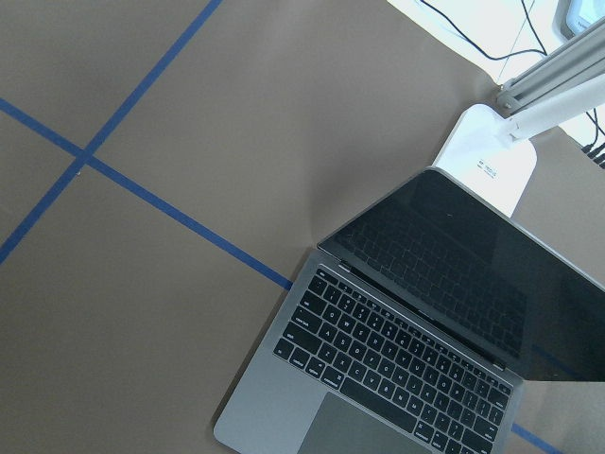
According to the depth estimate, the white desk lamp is 57 cm from the camera.
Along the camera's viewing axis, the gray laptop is 50 cm out.
